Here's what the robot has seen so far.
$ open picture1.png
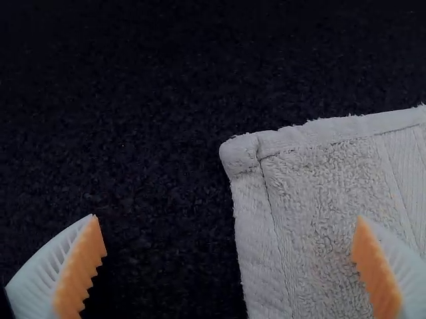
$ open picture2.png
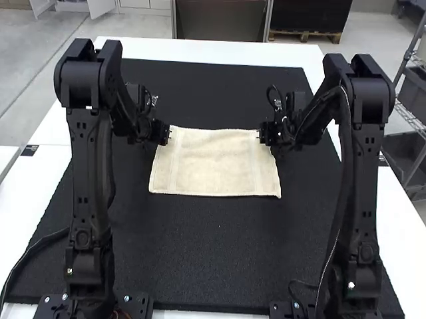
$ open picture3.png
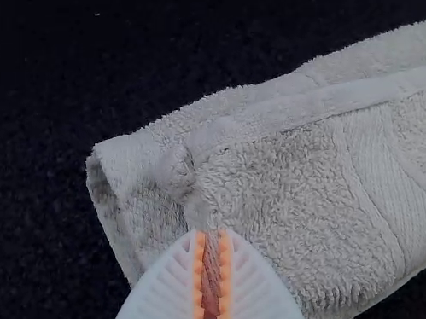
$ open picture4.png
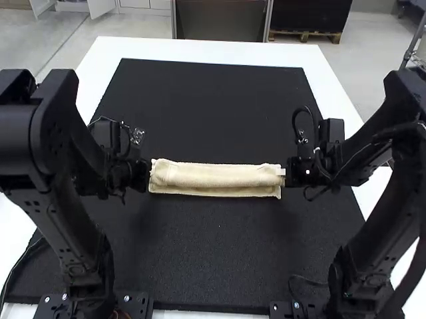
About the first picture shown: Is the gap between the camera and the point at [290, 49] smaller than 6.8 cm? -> nope
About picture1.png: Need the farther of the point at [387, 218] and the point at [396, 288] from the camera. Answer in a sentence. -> The point at [387, 218] is more distant.
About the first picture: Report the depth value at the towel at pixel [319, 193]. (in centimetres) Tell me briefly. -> About 12.2 cm.
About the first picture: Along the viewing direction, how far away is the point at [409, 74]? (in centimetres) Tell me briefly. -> Maybe 15.1 cm.
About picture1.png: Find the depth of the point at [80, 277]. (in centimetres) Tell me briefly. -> Estimated at 9.1 cm.
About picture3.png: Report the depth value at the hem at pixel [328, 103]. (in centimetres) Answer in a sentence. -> The camera is 14.8 cm from the hem at pixel [328, 103].
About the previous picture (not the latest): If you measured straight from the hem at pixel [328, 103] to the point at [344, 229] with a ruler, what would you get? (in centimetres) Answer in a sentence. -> I'd say 4.3 cm.
